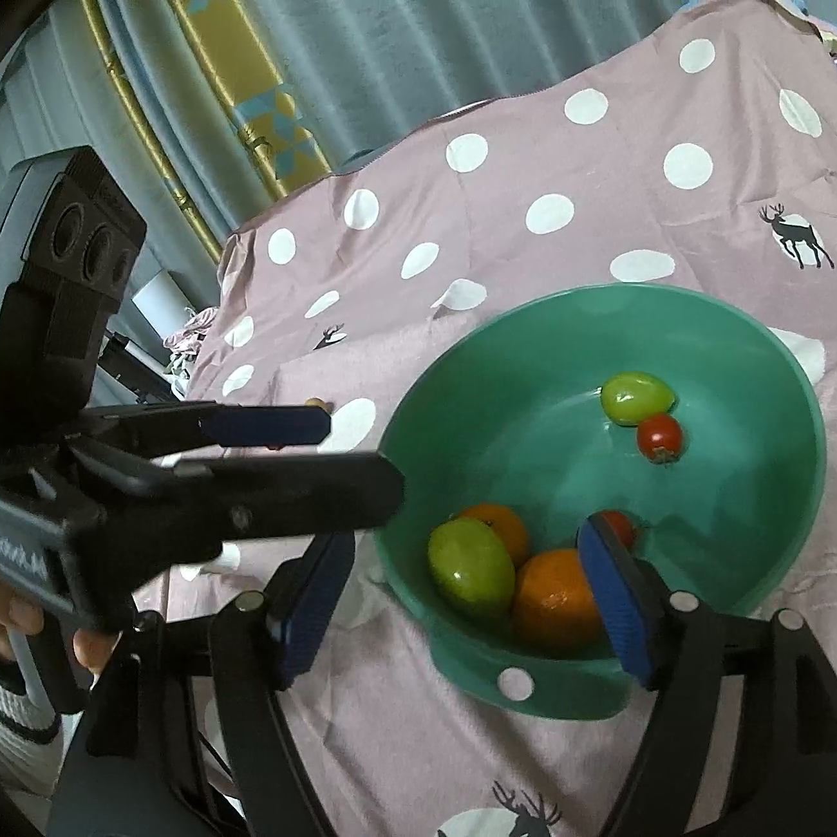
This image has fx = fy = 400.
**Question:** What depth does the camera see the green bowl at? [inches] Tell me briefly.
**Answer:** Around 10.3 in.

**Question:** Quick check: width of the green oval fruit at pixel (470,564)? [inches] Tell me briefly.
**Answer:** The green oval fruit at pixel (470,564): about 1.2 in.

